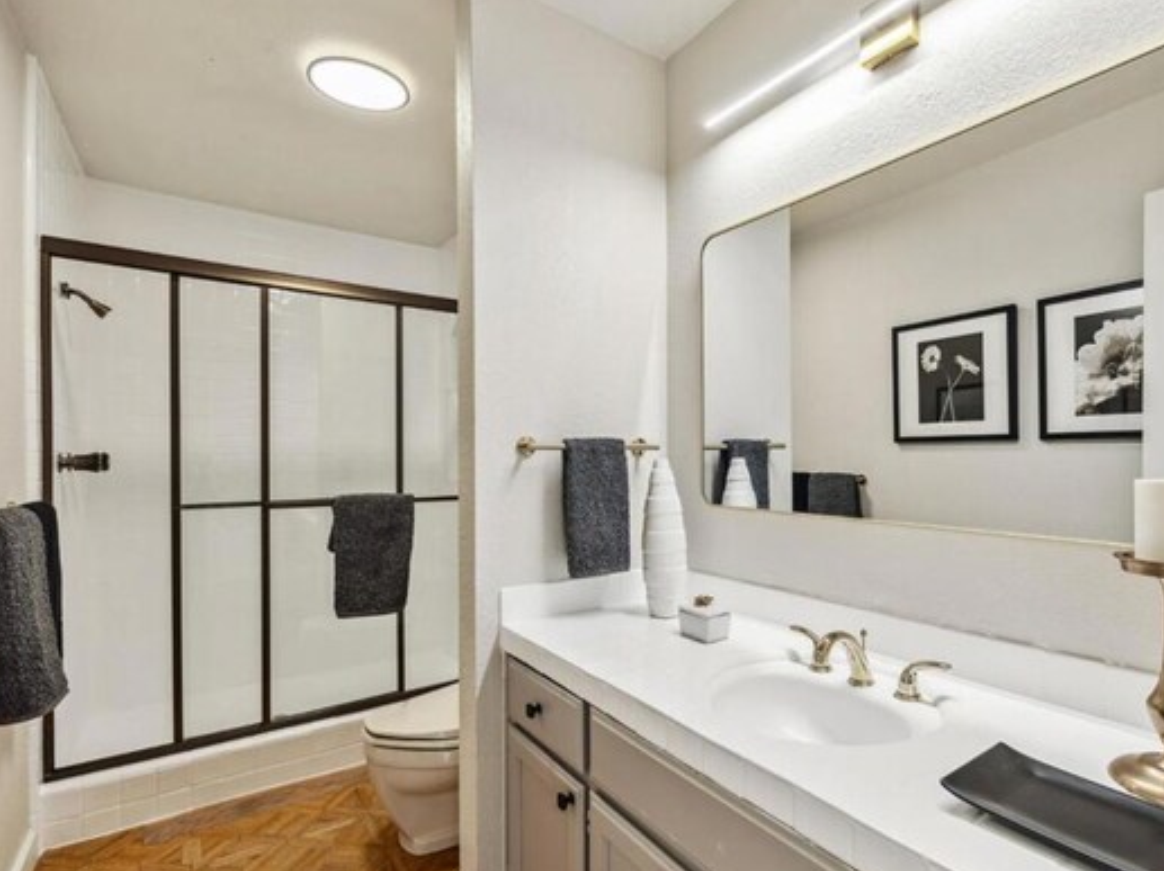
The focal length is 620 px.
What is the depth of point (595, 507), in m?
1.76
